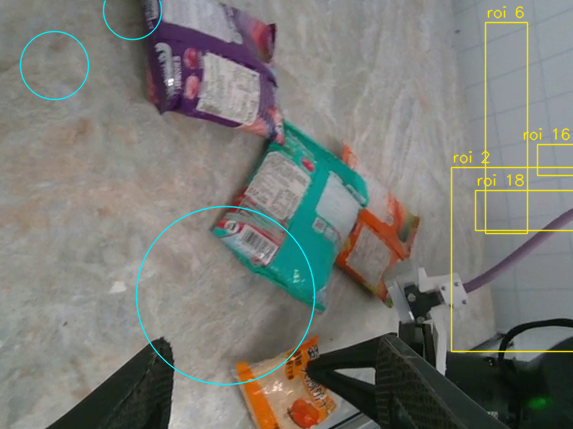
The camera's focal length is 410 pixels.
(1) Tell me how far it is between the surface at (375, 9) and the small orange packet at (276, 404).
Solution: 0.542 metres.
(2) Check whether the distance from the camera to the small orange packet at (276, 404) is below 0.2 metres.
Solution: No.
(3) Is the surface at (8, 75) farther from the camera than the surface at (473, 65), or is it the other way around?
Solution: The surface at (473, 65).
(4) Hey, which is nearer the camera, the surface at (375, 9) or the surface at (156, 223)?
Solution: The surface at (156, 223).
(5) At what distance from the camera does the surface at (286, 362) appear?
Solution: 0.356 metres.
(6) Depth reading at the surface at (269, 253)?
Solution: 0.358 metres.
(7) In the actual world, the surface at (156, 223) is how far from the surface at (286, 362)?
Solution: 0.166 metres.
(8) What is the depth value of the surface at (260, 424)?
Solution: 0.342 metres.
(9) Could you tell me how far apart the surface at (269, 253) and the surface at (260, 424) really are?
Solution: 0.147 metres.
